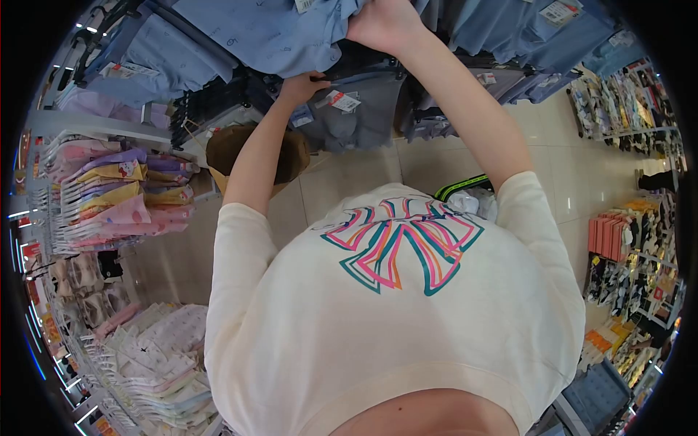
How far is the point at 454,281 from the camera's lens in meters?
0.173

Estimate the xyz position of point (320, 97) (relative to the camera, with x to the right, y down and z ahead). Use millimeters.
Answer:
(-68, -282, 425)

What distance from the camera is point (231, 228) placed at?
0.240m

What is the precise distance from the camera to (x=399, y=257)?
20.1cm

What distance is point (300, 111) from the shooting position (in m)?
0.450

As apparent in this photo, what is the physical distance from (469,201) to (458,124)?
30.07 inches

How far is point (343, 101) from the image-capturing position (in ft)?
1.499

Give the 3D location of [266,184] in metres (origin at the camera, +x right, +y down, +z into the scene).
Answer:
(-0.120, -0.059, 0.294)

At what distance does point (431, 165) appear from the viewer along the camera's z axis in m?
1.270

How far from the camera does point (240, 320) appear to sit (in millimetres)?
166

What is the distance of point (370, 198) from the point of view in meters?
0.345

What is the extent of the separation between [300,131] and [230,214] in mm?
399

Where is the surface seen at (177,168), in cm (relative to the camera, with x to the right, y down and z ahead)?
(-84.6, -28.2, 81.5)

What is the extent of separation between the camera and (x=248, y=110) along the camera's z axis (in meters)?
0.449

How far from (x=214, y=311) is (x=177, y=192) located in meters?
0.976
